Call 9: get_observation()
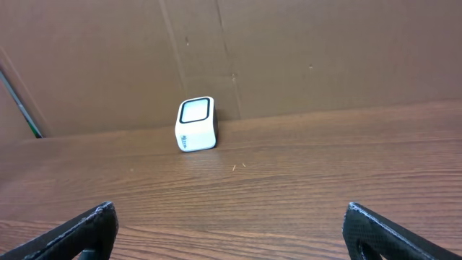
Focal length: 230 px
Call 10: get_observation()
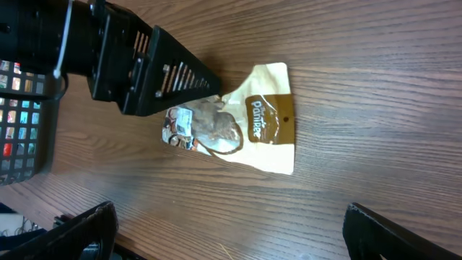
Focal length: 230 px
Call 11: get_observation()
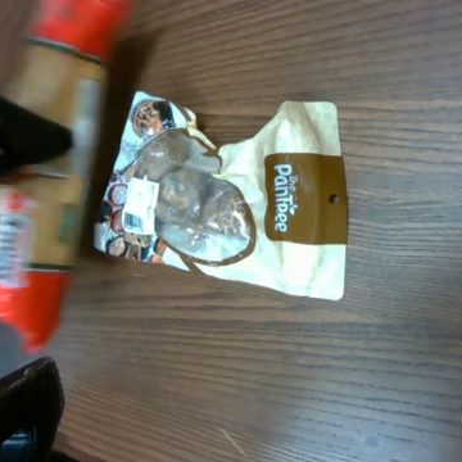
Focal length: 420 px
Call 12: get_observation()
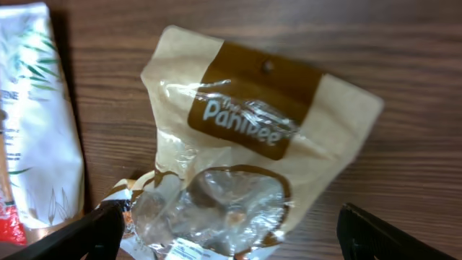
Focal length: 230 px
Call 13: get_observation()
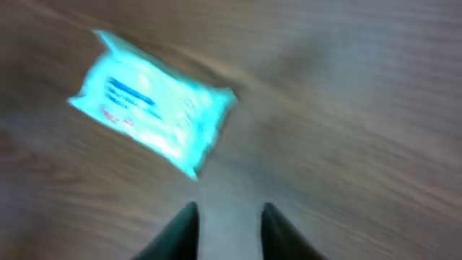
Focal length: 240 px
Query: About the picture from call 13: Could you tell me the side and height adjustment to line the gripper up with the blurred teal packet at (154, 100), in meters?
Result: left 0.061, up 0.014
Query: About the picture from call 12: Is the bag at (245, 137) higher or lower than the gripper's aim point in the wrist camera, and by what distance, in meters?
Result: up 0.005
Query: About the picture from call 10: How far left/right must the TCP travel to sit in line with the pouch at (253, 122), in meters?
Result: right 0.032
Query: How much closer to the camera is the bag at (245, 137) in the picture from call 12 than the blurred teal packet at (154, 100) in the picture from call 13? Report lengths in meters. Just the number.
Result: 0.041
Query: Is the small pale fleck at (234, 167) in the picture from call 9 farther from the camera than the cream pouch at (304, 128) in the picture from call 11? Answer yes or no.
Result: yes
